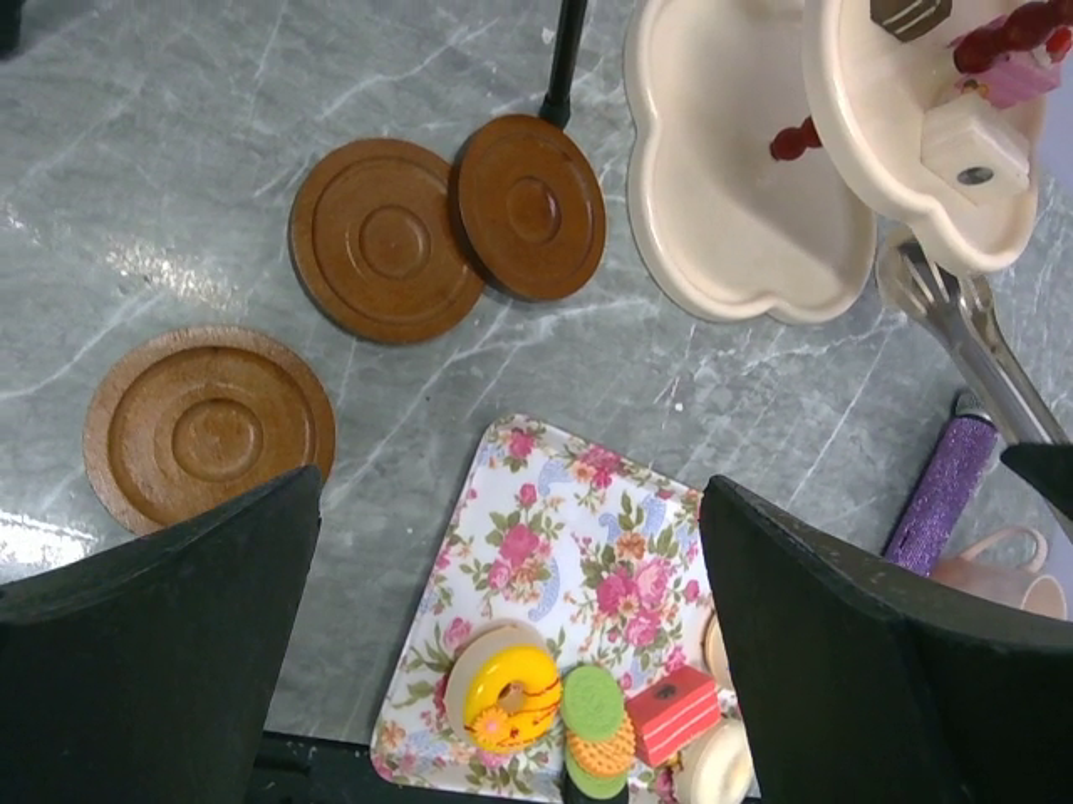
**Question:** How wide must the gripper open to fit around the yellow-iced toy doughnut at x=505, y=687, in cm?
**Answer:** roughly 6.6 cm

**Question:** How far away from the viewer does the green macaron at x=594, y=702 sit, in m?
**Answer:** Looks like 0.405 m.

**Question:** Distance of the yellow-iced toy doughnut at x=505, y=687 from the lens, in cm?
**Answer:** The camera is 38.3 cm from the yellow-iced toy doughnut at x=505, y=687.

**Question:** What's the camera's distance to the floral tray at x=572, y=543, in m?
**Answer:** Close to 0.419 m.

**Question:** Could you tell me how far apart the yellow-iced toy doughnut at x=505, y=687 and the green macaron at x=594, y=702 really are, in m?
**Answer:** They're about 0.061 m apart.

